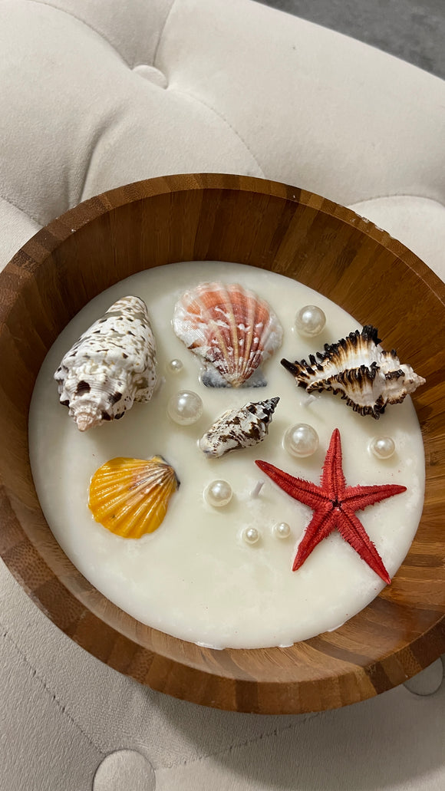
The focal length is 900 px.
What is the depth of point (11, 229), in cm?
44.6
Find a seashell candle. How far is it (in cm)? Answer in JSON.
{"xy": [225, 489], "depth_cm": 39.9}
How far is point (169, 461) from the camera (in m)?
0.411
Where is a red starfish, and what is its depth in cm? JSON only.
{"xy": [334, 506], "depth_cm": 40.7}
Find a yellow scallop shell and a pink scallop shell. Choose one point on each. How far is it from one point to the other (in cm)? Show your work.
Yellow scallop shell: pixel (132, 494), depth ≈ 39.0 cm
Pink scallop shell: pixel (228, 331), depth ≈ 42.6 cm
Difference across the image ≈ 8.4 cm
Depth difference = 42.6 − 39.0 = 3.6 cm
Total distance = √(difference across the image² + depth difference²) = √(8.4² + 3.6²) = 9.1 cm
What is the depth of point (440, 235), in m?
0.500
